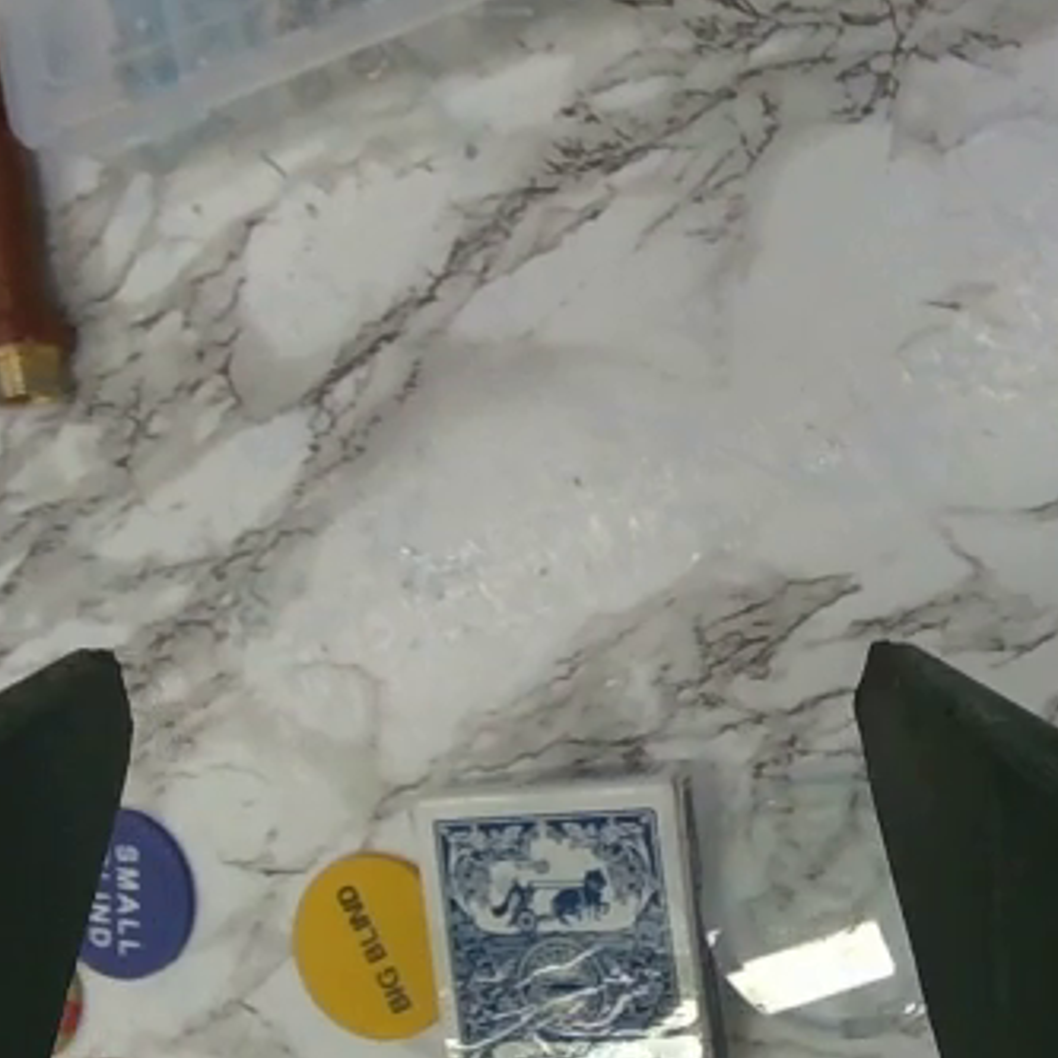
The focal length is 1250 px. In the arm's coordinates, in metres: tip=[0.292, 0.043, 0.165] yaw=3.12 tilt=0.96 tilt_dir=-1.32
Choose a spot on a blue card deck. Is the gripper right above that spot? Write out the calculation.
Blue card deck: at (579, 1015)
Where the gripper would land: (749, 615)
Gap right in the image ≈ -0.038 m
Gap up in the image ≈ -0.092 m
Image right, in the arm's axes = (cos(yaw), sin(yaw)) = (cos(3.12), sin(3.12)) = (-1.000, 0.022)
Image up, in the arm's axes = (-sin(yaw), cos(yaw)) = (-0.022, -1.000)
Move = gap right · image right + gap up · image up = -0.038 · (-1.000, 0.022) + (-0.092) · (-0.022, -1.000) = (0.040, 0.091) m
Goal = tip + move = (0.292, 0.043) + (0.040, 0.091) = (0.332, 0.134) m
Distance to move = √(0.040² + 0.091²) = 0.099 m
Lined up (within 0.02 m)? 0.099 ≥ 0.02, so no
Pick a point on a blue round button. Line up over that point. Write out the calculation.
Blue round button: at (141, 916)
Where the gripper would land: (749, 615)
Gap right in the image ≈ -0.170 m
Gap up in the image ≈ -0.085 m
Image right, in the arm's axes = (cos(yaw), sin(yaw)) = (cos(3.12), sin(3.12)) = (-1.000, 0.022)
Image up, in the arm's axes = (-sin(yaw), cos(yaw)) = (-0.022, -1.000)
Move = gap right · image right + gap up · image up = -0.170 · (-1.000, 0.022) + (-0.085) · (-0.022, -1.000) = (0.172, 0.081) m
Goal = tip + move = (0.292, 0.043) + (0.172, 0.081) = (0.464, 0.124) m
Distance to move = √(0.172² + 0.081²) = 0.190 m
Lined up before the move (within 0.02 m)? 0.190 ≥ 0.02, so no
